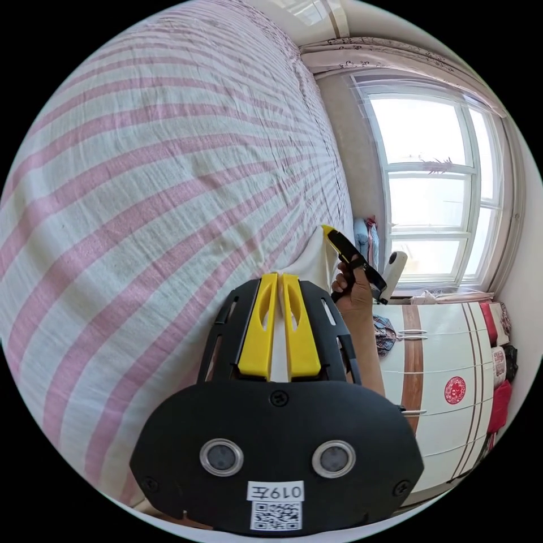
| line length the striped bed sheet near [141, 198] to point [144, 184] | 13 millimetres |
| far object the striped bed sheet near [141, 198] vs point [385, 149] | point [385, 149] |
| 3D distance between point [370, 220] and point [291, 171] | 2232 millimetres |
